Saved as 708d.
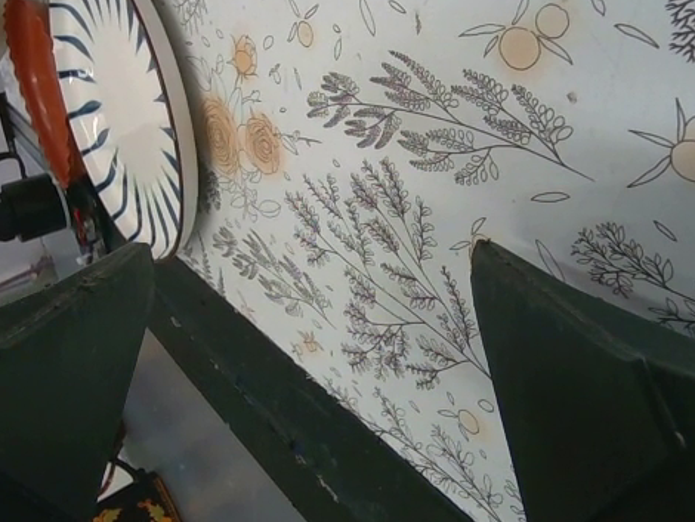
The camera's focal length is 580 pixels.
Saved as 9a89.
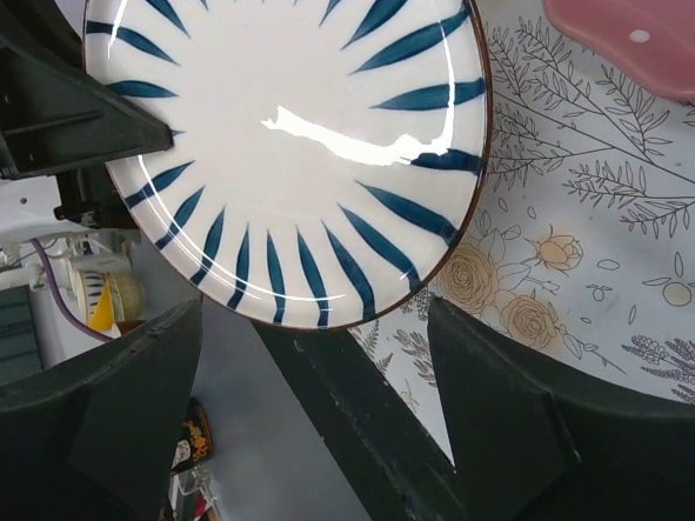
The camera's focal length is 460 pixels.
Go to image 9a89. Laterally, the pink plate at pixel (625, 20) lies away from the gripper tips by 108 mm to the right.
